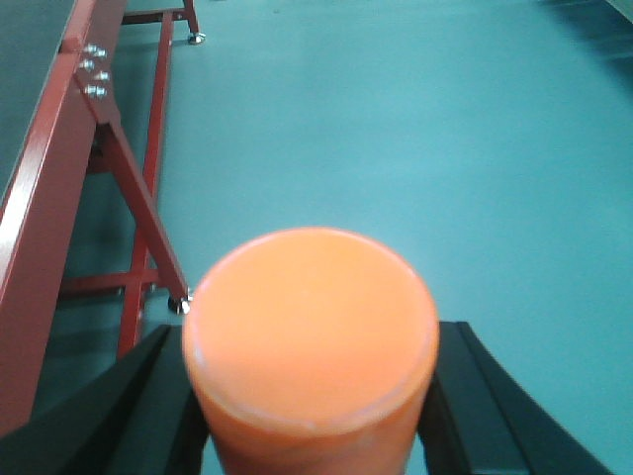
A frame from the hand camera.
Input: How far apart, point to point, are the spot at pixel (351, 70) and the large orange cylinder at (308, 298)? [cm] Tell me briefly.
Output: I get 193.8 centimeters.
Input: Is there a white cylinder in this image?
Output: no
